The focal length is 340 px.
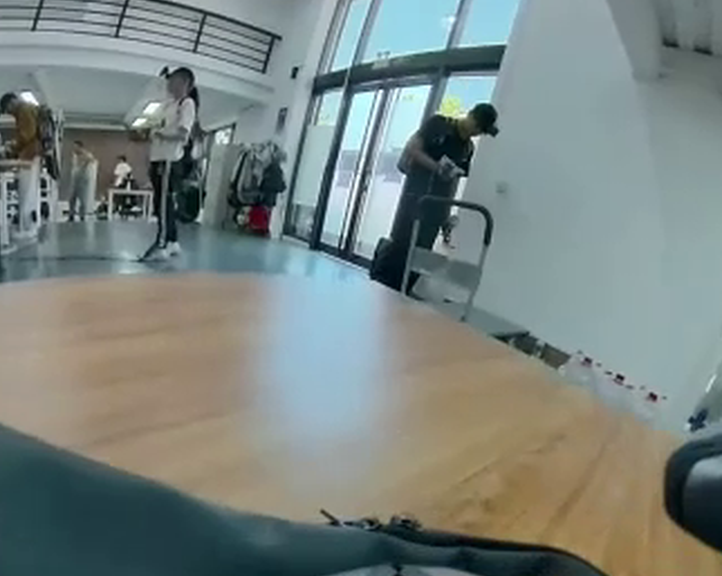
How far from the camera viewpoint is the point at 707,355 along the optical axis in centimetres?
157.7

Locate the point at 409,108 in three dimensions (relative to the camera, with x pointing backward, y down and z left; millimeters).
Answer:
(-4109, -2186, -534)

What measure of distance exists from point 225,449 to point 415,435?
160 millimetres

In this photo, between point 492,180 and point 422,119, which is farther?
point 422,119

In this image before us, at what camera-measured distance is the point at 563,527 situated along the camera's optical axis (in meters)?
0.18

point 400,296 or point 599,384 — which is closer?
point 400,296

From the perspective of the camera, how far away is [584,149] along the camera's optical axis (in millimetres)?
2369

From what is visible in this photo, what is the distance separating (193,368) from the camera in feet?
1.01

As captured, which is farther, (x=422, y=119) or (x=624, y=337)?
(x=422, y=119)

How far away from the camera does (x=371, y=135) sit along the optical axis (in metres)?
4.48

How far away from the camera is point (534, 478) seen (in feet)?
0.79

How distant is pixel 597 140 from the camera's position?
2.29 meters

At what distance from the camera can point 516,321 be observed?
104.24 inches

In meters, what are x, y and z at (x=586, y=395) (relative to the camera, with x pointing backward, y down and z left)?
(-0.503, 0.169, -0.401)

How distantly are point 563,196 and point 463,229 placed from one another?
3.047 feet

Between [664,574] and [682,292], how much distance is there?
8.252 ft

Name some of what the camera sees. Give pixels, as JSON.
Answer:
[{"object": "bag", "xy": [84, 534]}]

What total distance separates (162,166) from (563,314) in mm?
3378
